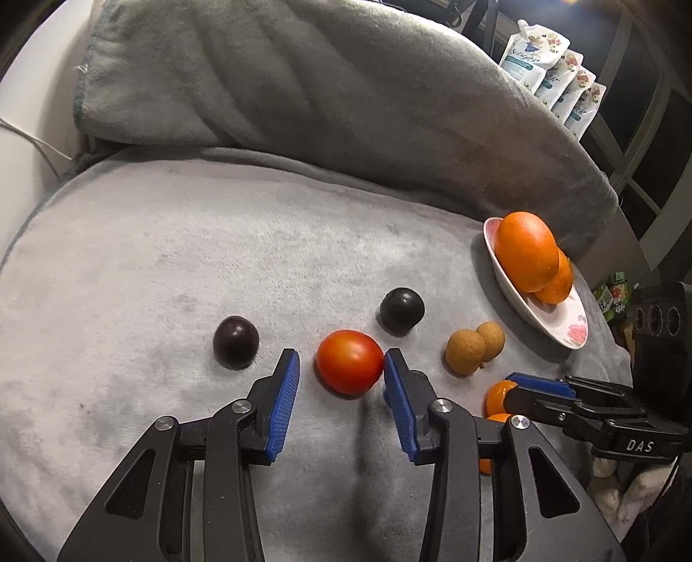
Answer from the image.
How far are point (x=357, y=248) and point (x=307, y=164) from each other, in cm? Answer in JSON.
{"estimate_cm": 11.8}
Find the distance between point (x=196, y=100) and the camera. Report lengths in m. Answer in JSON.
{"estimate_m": 0.176}
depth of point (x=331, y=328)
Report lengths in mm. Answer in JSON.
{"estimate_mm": 153}
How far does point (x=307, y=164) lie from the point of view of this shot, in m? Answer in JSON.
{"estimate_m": 0.252}
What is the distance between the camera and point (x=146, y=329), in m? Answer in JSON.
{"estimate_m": 0.113}
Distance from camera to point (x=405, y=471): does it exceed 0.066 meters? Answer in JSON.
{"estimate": true}
